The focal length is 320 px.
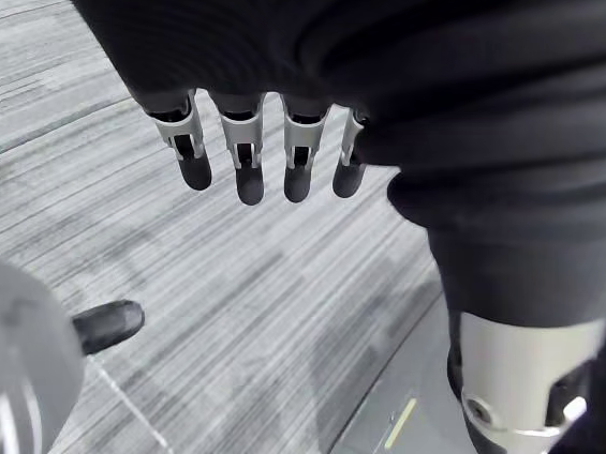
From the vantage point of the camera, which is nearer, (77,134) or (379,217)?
(77,134)

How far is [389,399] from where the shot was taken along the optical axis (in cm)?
59.3

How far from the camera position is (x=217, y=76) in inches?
2.79

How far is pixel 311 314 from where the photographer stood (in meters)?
0.68

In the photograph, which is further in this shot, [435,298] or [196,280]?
[435,298]

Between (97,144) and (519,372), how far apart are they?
73.1 cm

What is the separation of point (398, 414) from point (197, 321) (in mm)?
390

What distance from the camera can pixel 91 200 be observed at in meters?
0.58

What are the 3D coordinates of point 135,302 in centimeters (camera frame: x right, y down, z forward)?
(-28.3, 12.8, 54.5)

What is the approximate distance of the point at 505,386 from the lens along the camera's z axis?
0.06 metres

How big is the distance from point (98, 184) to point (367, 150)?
26.03 inches

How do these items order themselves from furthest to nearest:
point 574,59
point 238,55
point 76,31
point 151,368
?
point 76,31 > point 151,368 > point 238,55 > point 574,59

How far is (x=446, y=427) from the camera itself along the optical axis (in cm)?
44.5

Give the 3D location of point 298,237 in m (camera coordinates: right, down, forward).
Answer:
(-0.011, 0.024, 0.730)

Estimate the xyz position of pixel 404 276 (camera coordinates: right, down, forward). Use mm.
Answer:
(260, 129, 817)

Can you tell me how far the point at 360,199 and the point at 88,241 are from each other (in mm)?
599

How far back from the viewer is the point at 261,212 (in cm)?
71.2

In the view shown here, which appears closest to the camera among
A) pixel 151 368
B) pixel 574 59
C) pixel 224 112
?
pixel 574 59

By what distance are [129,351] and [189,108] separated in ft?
1.76

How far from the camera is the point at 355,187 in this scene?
17.8cm

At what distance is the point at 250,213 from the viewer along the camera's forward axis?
70.2 centimetres

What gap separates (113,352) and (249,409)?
24.7 cm

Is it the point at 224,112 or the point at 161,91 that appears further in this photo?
the point at 224,112
